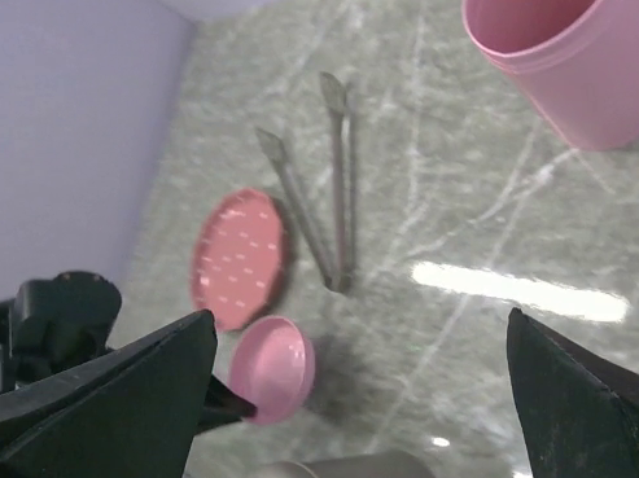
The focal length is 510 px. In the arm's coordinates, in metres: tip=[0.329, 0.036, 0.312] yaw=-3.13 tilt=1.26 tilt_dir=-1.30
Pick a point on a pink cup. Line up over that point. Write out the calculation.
Pink cup: at (574, 42)
Going straight down, the gripper lands at: (624, 377)
Error right in the image ≈ 0.032 m (measured in the arm's xy plane; from this camera angle, the point appears left of the landing spot)
Error up in the image ≈ 0.185 m
Image right, in the arm's axes = (cos(yaw), sin(yaw)) = (cos(-3.13), sin(-3.13)) = (-1.000, -0.012)
Image up, in the arm's axes = (-sin(yaw), cos(yaw)) = (0.012, -1.000)
Move = error right × image right + error up × image up = 0.032 × (-1.000, -0.012) + 0.185 × (0.012, -1.000) = (-0.030, -0.185) m
Target = tip + move = (0.329, 0.036) + (-0.030, -0.185) = (0.299, -0.149) m
Length of the move = √((-0.030)² + (-0.185)²) = 0.187 m
Lined up to begin with (within 0.02 m)? 0.187 ≥ 0.02, so no
